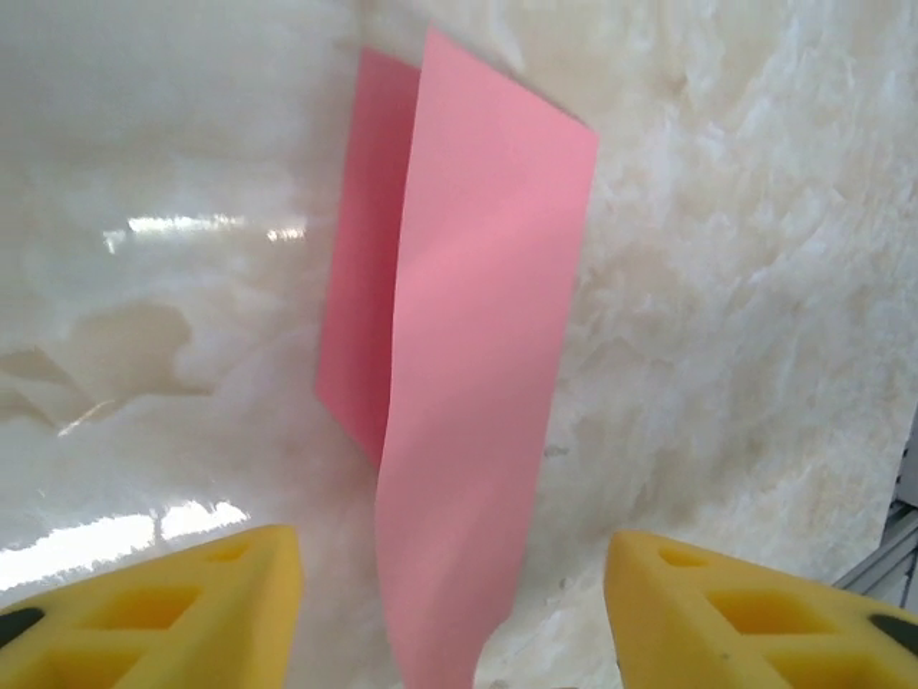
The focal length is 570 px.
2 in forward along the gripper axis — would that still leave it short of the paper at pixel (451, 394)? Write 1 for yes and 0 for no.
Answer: 1
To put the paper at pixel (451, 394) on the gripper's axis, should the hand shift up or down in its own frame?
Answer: down
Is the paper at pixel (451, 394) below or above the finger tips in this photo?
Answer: above
